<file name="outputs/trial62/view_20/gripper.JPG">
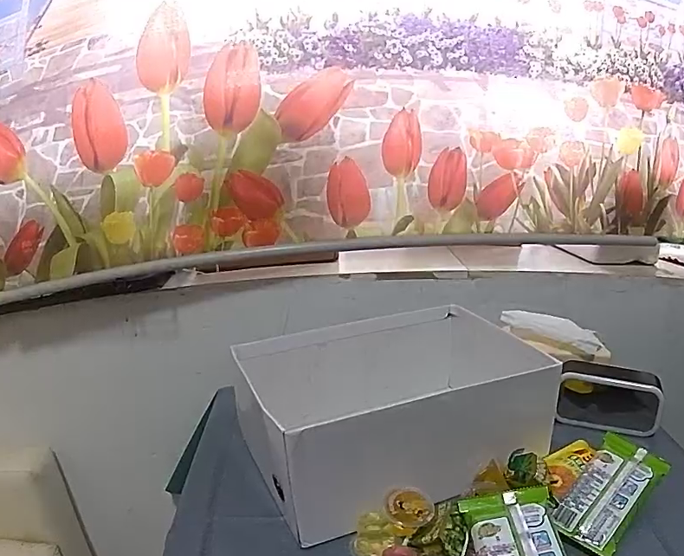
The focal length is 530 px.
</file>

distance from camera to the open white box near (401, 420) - 43.0 cm
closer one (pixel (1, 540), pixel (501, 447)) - pixel (501, 447)
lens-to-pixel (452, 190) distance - 76.7 cm
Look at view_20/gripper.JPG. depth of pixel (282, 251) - 76.0 cm
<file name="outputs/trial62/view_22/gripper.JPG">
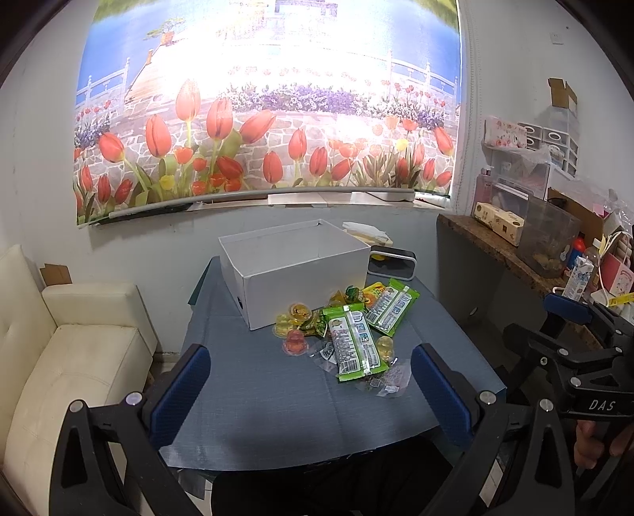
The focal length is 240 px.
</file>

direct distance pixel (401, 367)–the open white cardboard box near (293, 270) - 25.7 cm
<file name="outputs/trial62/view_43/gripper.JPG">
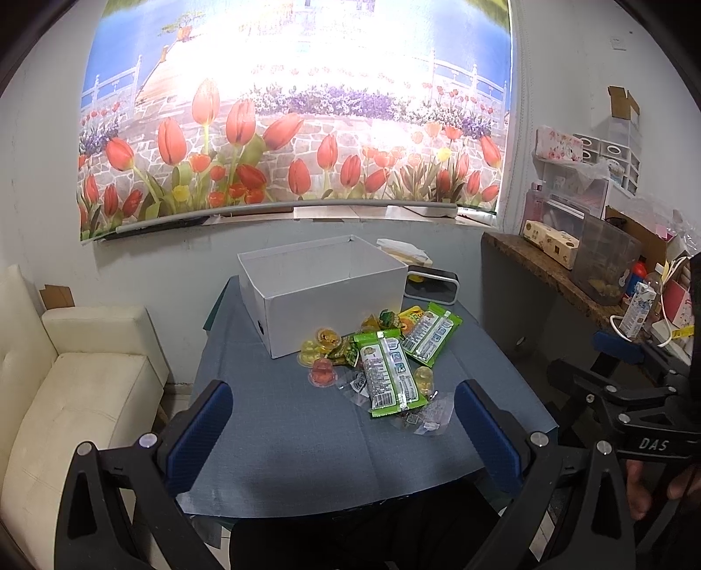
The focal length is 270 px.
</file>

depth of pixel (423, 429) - 33.1 cm
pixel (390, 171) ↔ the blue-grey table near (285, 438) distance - 72.5 cm
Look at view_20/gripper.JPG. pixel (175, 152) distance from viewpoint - 71.2 cm
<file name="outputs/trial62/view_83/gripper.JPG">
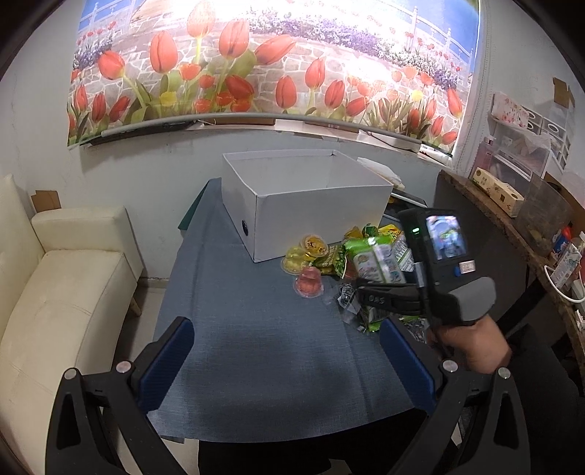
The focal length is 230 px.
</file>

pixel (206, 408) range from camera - 18.7 cm
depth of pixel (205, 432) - 16.6 cm
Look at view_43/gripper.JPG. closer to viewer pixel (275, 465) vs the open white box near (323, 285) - pixel (275, 465)
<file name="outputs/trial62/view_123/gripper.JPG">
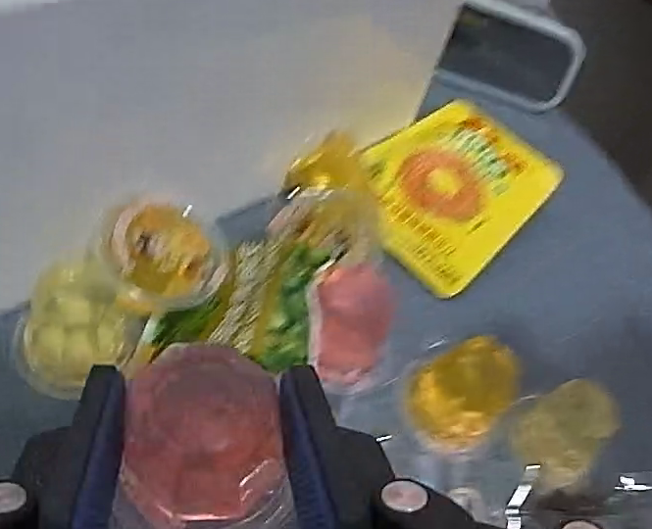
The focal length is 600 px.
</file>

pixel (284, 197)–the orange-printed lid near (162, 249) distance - 9.4 cm
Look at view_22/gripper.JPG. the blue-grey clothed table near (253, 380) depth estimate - 35.3 cm
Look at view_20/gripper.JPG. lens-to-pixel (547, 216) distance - 79.4 cm
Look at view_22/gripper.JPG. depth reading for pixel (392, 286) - 53.0 cm
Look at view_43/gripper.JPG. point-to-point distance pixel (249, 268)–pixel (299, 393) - 29.8 cm
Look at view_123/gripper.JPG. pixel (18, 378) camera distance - 18.2 cm
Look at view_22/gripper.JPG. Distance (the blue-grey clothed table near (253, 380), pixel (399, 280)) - 45.4 cm
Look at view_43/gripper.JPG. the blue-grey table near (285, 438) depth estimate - 31.6 cm
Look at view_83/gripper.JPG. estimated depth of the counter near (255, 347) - 25.3 cm
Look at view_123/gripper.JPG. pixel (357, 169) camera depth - 25.9 cm
